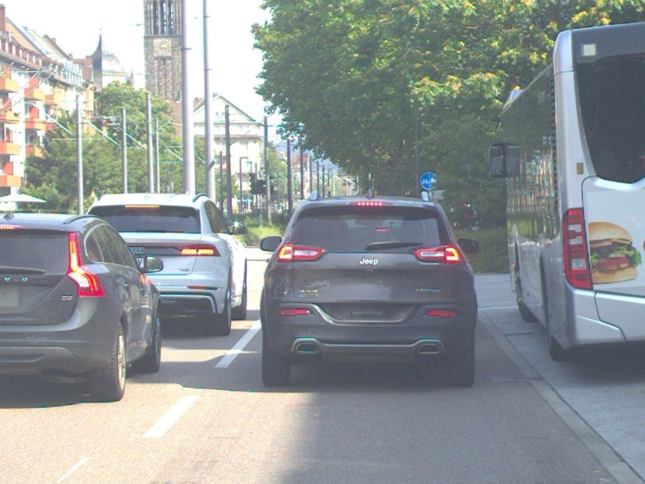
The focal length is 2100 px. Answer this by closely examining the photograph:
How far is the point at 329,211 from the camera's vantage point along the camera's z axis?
57.7 feet

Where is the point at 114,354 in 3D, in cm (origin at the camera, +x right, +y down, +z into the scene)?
(-158, 85, 1600)

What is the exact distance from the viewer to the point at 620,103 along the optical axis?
17.4 m

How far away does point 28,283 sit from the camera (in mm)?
15957

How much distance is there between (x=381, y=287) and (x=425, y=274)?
0.37 metres

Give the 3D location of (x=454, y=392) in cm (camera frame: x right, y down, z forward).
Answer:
(110, 125, 1754)

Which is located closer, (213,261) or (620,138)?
(620,138)

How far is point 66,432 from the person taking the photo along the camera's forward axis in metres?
14.6

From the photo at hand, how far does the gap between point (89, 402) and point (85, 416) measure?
105 centimetres

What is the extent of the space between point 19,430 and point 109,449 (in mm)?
1378

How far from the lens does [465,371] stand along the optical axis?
17579 millimetres

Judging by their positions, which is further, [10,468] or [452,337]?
[452,337]

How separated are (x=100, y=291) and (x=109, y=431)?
1692mm

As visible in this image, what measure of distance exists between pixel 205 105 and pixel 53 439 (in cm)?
4238

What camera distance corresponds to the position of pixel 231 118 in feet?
217

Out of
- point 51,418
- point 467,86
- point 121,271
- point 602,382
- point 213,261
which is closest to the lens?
point 51,418

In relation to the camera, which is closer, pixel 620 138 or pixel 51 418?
pixel 51 418

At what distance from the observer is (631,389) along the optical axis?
1750 cm

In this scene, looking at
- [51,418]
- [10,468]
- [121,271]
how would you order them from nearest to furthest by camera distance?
[10,468] → [51,418] → [121,271]

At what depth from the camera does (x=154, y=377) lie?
19031 millimetres

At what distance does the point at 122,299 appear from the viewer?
1615 centimetres

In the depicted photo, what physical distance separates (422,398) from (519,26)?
59119 millimetres

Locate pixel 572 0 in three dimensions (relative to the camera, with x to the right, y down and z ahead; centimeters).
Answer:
(869, -835, 7281)
